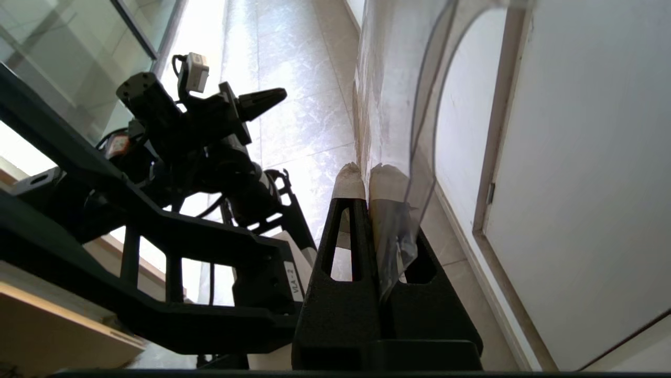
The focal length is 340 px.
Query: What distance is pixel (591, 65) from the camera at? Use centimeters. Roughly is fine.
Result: 53 centimeters.
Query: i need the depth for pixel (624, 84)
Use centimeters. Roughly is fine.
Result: I'd say 48 centimeters.
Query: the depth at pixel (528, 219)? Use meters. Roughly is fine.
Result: Approximately 0.89 meters.
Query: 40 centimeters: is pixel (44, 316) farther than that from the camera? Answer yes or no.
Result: yes
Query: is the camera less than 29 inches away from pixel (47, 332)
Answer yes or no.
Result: no
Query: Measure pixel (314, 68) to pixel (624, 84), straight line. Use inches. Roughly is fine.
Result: Close to 94 inches.
